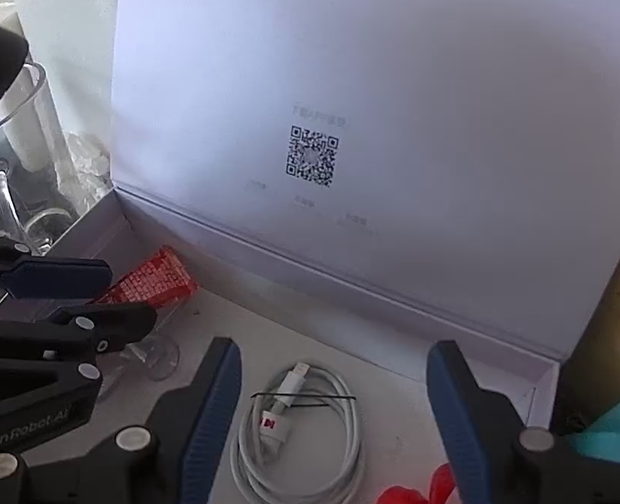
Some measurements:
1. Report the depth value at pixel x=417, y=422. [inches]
~7.6 in
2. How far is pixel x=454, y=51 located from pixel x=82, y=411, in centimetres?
~15.1 cm
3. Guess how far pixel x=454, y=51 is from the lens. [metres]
~0.125 m
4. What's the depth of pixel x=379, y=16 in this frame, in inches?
~5.2 in
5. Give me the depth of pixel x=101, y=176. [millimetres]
~277 mm
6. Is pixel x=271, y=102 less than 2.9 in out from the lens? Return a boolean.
false
